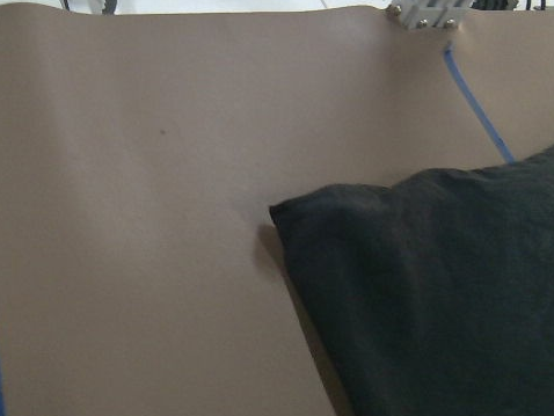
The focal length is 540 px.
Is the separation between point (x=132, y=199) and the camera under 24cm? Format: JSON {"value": false}
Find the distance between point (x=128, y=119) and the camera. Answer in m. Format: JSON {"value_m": 0.356}
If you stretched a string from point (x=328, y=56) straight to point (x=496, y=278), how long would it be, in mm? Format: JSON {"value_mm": 219}
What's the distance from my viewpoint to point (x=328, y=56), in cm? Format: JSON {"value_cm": 45.3}
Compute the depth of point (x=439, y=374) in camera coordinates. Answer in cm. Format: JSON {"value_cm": 32.2}
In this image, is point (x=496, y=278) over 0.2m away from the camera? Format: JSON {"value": true}
